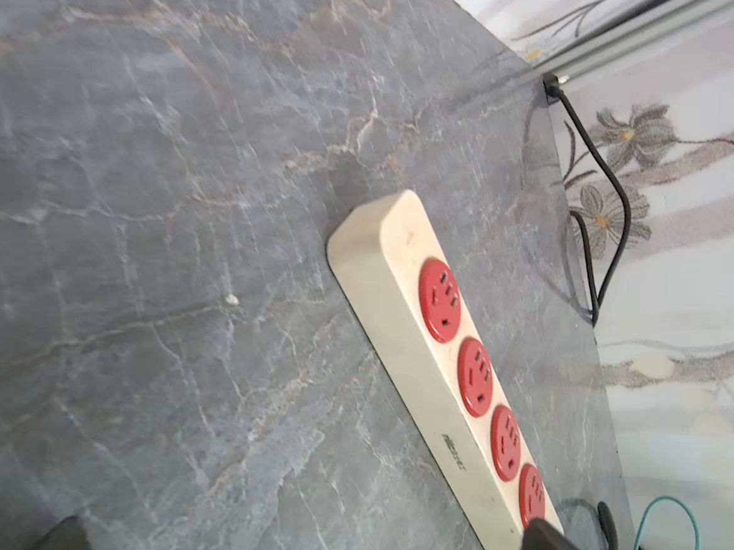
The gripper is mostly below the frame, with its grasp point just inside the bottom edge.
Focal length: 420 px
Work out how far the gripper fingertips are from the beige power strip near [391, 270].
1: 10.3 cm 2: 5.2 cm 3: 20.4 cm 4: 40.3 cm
1
